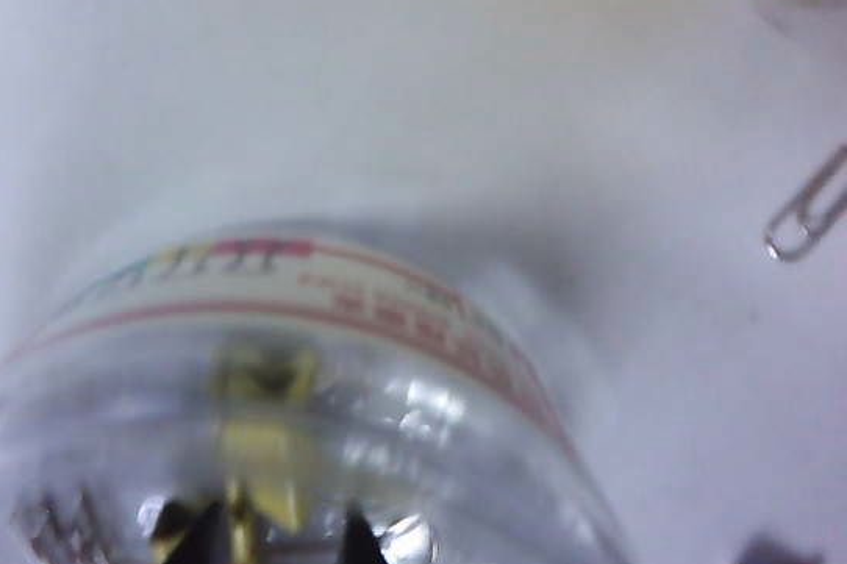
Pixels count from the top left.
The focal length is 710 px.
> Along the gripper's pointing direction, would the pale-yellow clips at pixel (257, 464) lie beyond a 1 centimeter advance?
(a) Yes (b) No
(a)
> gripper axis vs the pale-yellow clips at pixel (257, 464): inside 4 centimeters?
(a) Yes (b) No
(a)
